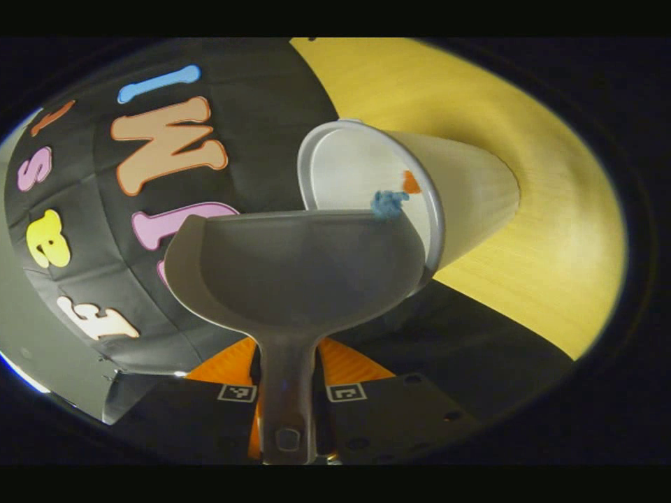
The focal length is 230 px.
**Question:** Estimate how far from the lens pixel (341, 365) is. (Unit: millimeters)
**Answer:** I'd estimate 95 millimeters.

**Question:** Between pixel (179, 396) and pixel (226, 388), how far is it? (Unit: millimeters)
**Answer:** That's roughly 19 millimeters.

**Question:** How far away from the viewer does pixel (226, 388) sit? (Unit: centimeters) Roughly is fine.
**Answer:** Estimated at 6 centimeters.

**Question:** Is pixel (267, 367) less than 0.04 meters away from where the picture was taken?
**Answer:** no

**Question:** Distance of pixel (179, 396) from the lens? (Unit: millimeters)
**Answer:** 48 millimeters.

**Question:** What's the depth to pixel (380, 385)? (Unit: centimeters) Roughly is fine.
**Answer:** Close to 7 centimeters.

